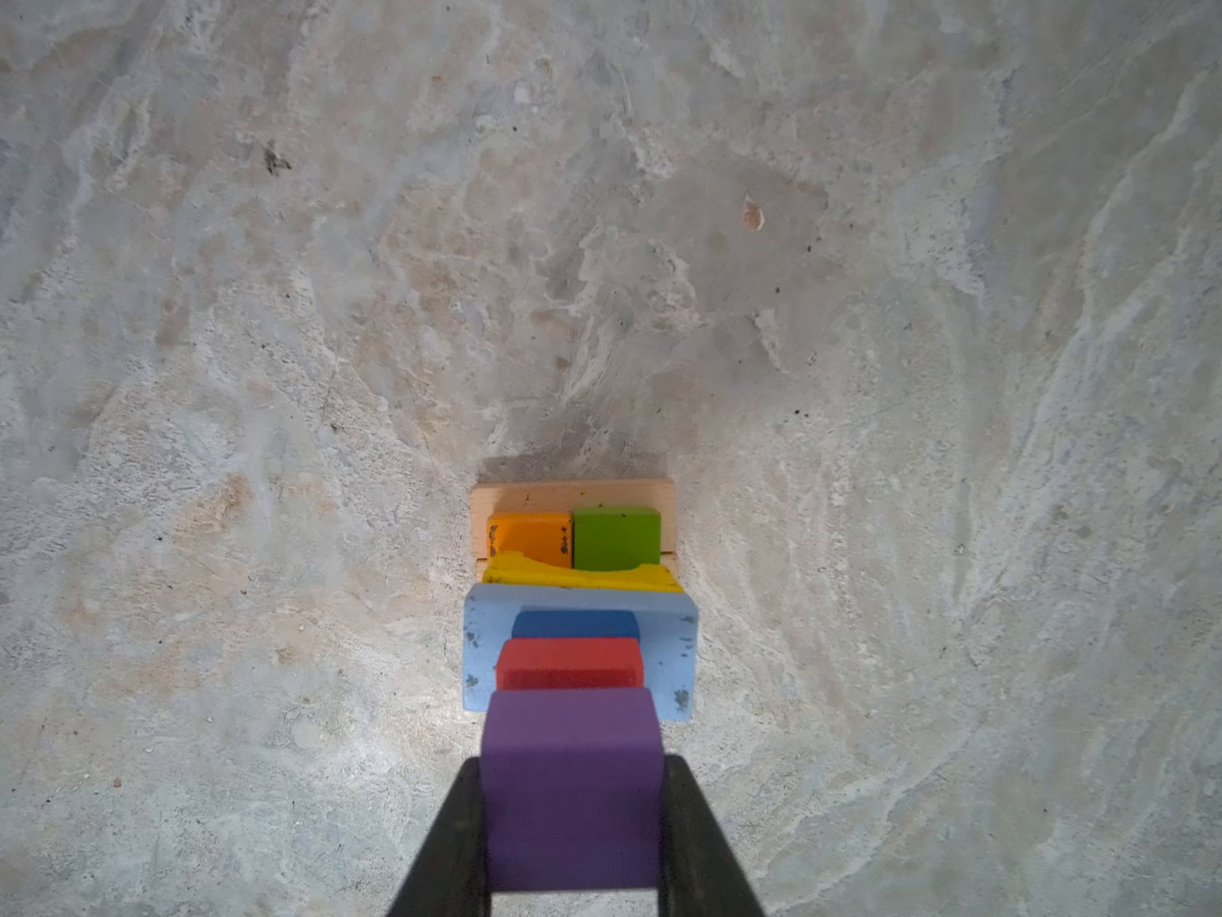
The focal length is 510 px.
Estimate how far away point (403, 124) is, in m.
0.186
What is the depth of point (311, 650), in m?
0.207
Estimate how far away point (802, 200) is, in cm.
19.2
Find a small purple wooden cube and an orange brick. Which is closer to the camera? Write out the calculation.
Small purple wooden cube: pixel (570, 746), depth ≈ 8.3 cm
Orange brick: pixel (535, 533), depth ≈ 17.4 cm
Comparison: 8.3 < 17.4
Closer to the camera: small purple wooden cube
